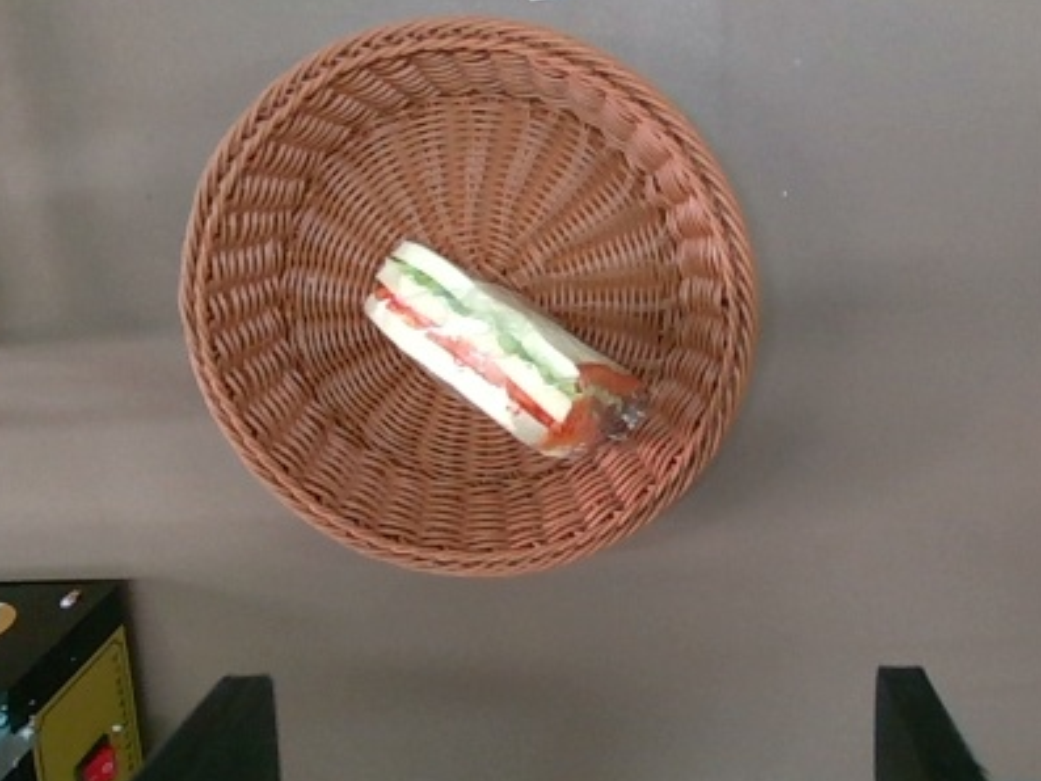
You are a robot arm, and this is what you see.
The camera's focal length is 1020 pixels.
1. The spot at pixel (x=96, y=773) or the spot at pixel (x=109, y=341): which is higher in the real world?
The spot at pixel (x=96, y=773) is higher.
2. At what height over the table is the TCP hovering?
I'd estimate 41.6 cm.
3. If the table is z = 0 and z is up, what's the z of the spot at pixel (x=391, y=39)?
Its height is 5.3 cm.
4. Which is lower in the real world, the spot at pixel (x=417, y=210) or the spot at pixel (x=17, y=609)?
The spot at pixel (x=417, y=210) is lower.
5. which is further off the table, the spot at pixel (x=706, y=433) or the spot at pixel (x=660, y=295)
It's the spot at pixel (x=706, y=433).
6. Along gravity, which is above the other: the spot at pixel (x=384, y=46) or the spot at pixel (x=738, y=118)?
The spot at pixel (x=384, y=46) is higher.
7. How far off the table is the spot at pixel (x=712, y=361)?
Its height is 4.8 cm.
